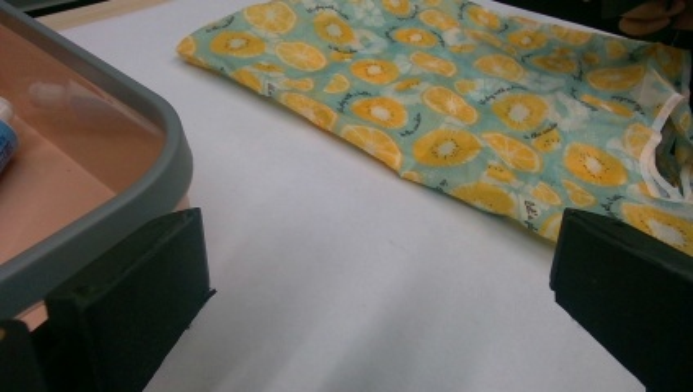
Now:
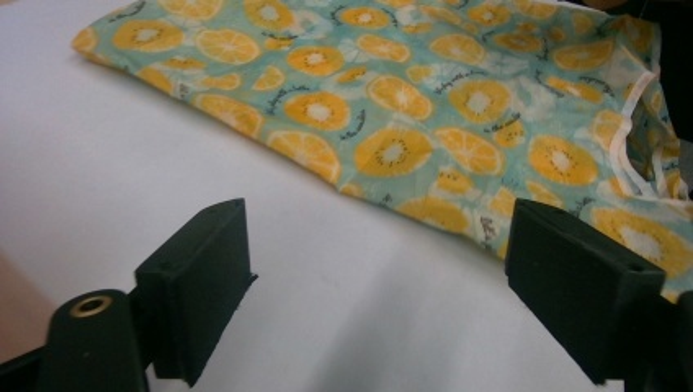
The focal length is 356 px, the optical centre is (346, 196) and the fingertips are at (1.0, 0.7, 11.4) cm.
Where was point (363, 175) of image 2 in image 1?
[422, 164]
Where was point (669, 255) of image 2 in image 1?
[691, 243]
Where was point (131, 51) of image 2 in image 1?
[226, 56]
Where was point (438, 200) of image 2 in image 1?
[488, 185]
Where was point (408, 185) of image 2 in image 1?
[461, 172]
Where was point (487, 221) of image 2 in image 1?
[530, 204]
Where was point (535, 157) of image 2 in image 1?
[570, 161]
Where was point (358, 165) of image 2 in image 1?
[417, 157]
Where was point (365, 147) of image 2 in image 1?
[421, 143]
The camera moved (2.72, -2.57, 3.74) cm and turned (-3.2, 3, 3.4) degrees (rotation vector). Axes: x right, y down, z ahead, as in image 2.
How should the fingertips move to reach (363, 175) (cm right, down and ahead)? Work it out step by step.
Same point in image 1: (422, 164)
Lens distortion: small
Corrected for the turn = (422, 164) rotated by (3.2, -3, -3.4) degrees = (401, 140)
Parallax in x = 401 - 363 = 38 px
Pixels from centre = 401 - 346 = 55 px
Depth = (focal length * move right - pixels from centre * move ahead) / parallax = (356 * 2.72 - 55 * 3.74) / 38 = (968.32 - 205.7) / 38 = 762.62 / 38 = 20.1 cm
Right of the camera = (x - centre x) * depth / focal length = (363 - 346) * 20.1 / 356 = 1.0 cm
Down from the camera = (y - centre y) * depth / focal length = (175 - 196) * 20.1 / 356 = -1.2 cm
From the fingertips = (right, down, depth) - fingertips = (1.0, -1.2, 20.1) - (1.0, 0.7, 11.4) = (0.0, -1.9, 8.7) cm
Between the fingers? no
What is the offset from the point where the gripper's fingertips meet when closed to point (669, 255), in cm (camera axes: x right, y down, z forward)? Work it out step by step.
Same point in image 1: (691, 243)
Lens distortion: small
Corrected for the turn = (691, 243) rotated by (3.2, -3, -3.4) degrees = (657, 202)
Parallax in y = 202 - 255 = -53 px
Pixels from centre = 202 - 196 = 6 px
Depth = (focal length * move down - pixels from centre * move ahead) / parallax = (356 * (-2.57) - 6 * 3.74) / (-53) = (-914.92 - 22.44) / (-53) = -937.36 / (-53) = 17.7 cm
Right of the camera ~ 16.2 cm
Down from the camera ~ 3.0 cm
From the fingertips = (right, down, depth) - fingertips = (16.2, 3.0, 17.7) - (1.0, 0.7, 11.4) = (15.2, 2.3, 6.3) cm
Between the fingers? no
